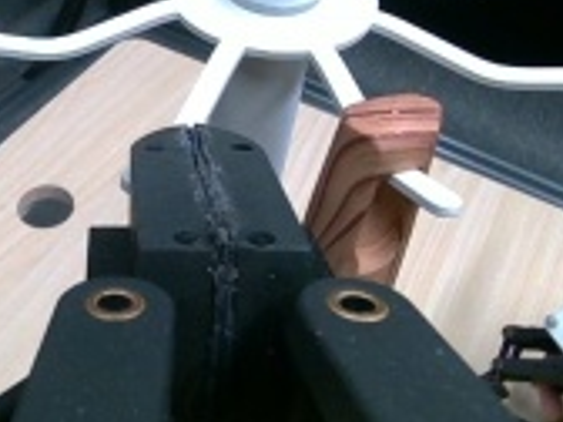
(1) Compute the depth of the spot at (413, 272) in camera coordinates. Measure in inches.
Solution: Close to 24.8in.
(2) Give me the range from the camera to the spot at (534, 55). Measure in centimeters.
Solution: Estimated at 164.6cm.
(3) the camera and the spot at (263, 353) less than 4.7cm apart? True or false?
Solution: false
